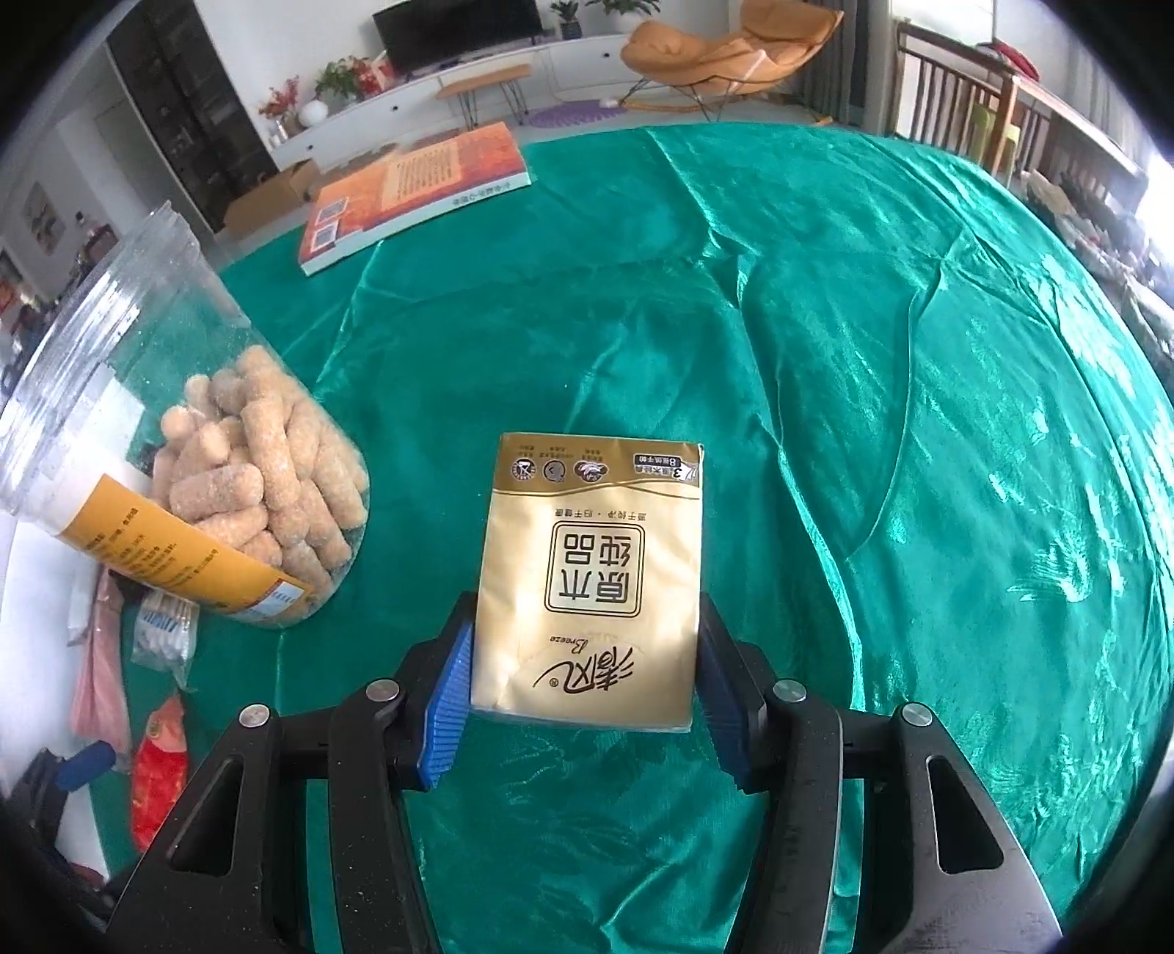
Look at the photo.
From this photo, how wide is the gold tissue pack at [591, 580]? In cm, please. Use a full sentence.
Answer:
Side to side, the width of the gold tissue pack at [591, 580] is about 5.2 centimeters.
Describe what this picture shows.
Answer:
A two-jawed gripper holds a gold packet of tissues over a table with a green cloth, with a tub of finger-shaped snacks, a book and other items around it and a living room behind.
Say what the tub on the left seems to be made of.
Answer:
Clear plastic
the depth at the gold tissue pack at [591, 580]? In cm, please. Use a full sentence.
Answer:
Along the camera's viewing axis, the gold tissue pack at [591, 580] is 10.4 centimeters out.
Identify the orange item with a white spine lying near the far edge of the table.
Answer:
It is a paperback book lying flat.
